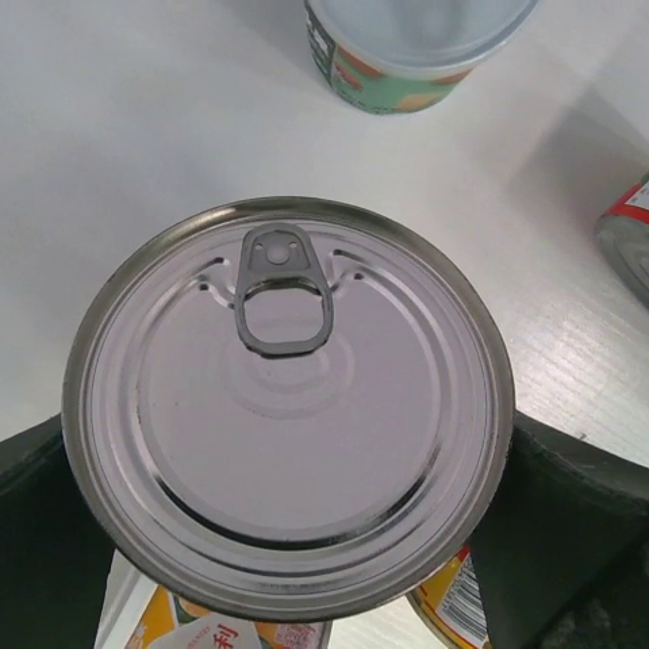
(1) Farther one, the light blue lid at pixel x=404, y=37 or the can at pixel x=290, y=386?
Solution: the light blue lid
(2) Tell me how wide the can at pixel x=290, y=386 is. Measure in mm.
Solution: approximately 81 millimeters
